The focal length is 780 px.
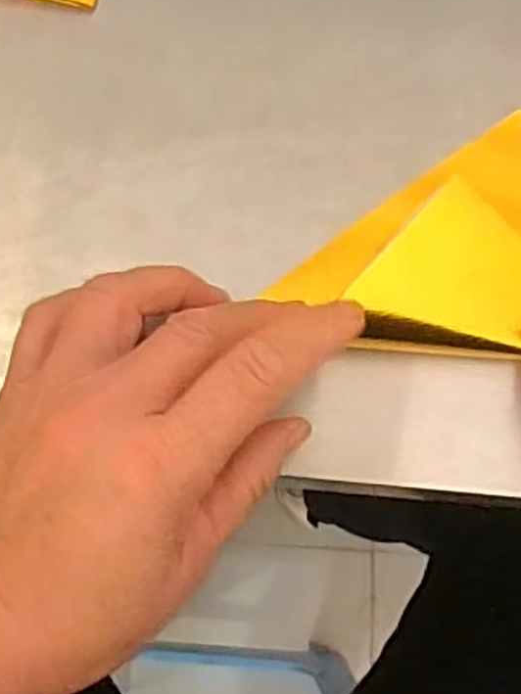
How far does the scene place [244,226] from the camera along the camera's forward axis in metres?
0.299

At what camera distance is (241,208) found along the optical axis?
302 millimetres

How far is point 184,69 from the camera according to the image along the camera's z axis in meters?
0.313

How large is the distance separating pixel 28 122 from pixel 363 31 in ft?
0.472

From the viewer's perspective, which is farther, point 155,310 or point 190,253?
point 190,253

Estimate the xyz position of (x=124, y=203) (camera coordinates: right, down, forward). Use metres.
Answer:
(-0.052, -0.056, 0.296)

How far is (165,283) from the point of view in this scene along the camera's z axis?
0.257m

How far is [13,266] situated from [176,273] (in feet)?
0.220

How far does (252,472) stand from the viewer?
24.9cm

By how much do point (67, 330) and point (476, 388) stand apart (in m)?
0.151

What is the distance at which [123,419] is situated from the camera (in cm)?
22.3

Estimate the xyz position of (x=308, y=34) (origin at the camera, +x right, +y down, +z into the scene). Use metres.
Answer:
(0.020, -0.130, 0.324)

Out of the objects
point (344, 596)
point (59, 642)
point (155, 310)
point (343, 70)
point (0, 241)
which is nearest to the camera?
point (59, 642)

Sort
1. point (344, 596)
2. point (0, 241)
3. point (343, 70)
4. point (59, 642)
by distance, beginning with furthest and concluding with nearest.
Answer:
point (344, 596)
point (343, 70)
point (0, 241)
point (59, 642)

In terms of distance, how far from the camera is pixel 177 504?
218 mm

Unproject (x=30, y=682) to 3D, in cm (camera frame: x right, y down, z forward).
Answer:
(-6.5, 9.5, 21.6)

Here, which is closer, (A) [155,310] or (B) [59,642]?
(B) [59,642]

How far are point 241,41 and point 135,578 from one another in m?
0.218

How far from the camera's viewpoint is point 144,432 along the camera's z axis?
0.717ft

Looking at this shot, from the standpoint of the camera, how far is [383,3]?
1.088 feet

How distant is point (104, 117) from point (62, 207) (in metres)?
0.041

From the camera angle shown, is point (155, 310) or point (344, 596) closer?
point (155, 310)

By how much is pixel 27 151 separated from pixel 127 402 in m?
0.129
